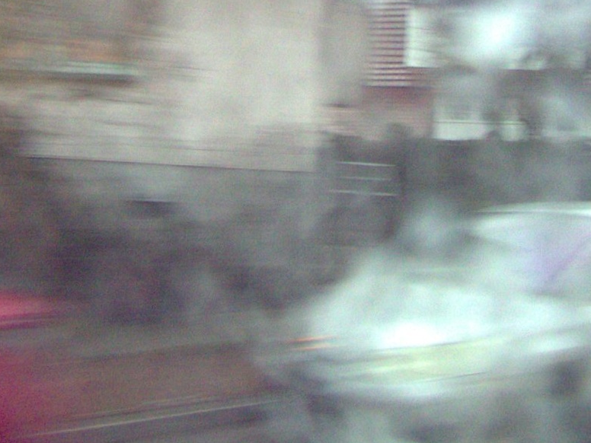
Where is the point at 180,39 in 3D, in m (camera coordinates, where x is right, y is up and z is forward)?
(-1.22, 1.86, 7.81)

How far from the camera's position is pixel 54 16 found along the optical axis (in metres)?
5.18

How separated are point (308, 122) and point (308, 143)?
0.25 m

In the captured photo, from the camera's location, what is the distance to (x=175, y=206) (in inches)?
308

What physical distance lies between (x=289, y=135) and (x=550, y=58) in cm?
591

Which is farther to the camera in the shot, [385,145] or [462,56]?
[385,145]

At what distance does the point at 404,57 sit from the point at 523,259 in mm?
18414

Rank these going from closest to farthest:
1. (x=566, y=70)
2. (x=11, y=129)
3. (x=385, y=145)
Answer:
(x=11, y=129)
(x=566, y=70)
(x=385, y=145)

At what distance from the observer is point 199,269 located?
6.69 metres

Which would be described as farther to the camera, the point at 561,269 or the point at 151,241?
the point at 151,241

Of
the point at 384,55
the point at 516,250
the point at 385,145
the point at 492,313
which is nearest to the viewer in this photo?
the point at 492,313

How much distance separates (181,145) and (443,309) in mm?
4411

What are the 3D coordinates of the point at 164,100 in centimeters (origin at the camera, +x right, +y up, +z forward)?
(-139, 123, 781)

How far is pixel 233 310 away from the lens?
6.90m

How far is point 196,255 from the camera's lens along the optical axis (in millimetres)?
6750

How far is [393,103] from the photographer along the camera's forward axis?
77.9 feet

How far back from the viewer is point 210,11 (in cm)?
782

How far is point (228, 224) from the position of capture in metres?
7.68

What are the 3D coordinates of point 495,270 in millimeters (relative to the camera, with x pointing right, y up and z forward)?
(1197, -283, 4606)

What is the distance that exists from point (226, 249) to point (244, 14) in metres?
2.50

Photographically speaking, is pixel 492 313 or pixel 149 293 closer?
pixel 492 313

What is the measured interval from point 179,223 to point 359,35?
341 inches

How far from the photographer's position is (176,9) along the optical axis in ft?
25.5
